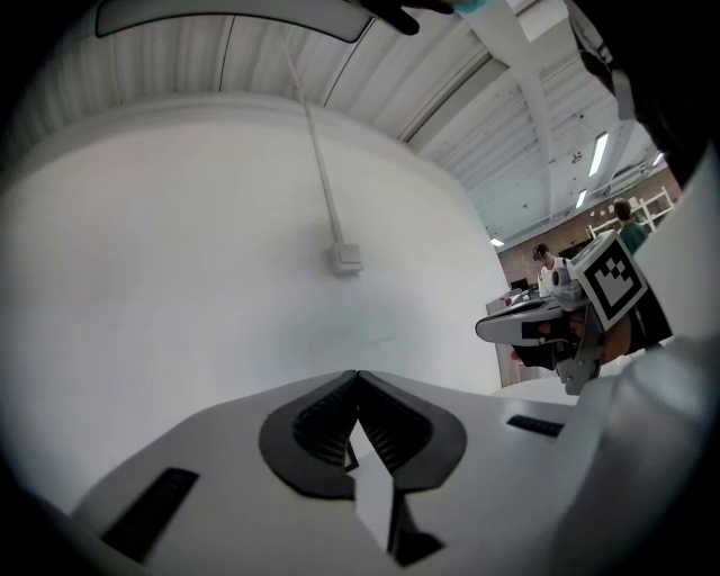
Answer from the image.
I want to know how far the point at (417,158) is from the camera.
1257 millimeters
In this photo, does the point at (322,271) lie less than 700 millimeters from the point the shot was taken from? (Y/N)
Y
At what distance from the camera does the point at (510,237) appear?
4146 millimeters
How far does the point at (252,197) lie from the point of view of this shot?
428 millimeters
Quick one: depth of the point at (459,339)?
713 millimeters
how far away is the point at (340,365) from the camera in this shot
415 millimeters
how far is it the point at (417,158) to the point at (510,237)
5105 millimeters
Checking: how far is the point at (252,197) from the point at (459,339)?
987 millimeters
